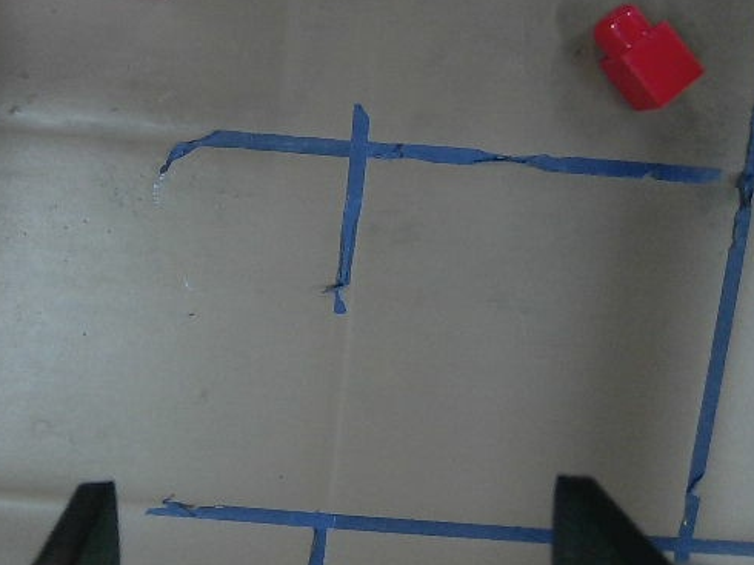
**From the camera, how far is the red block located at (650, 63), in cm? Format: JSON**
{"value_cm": 39.4}

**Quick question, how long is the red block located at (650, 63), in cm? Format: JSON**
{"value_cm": 5.9}

